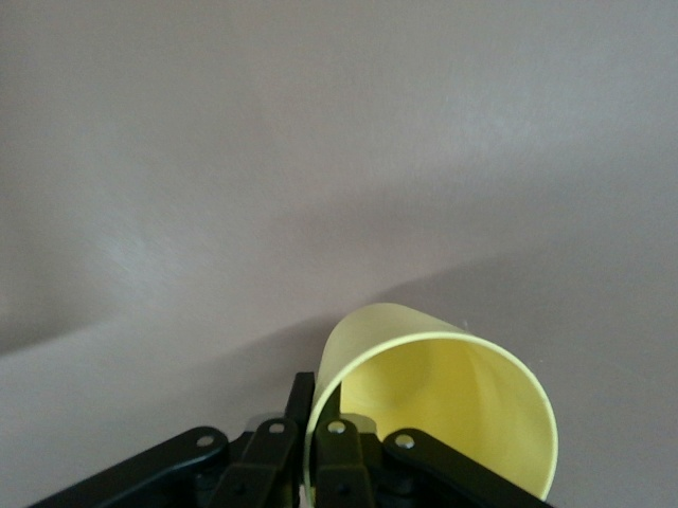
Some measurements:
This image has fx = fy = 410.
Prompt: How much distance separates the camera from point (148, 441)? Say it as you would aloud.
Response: Twenty-two centimetres

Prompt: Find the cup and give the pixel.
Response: (446, 401)

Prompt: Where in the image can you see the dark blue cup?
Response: Can't see any dark blue cup

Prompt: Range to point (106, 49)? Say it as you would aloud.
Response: Twenty-one centimetres

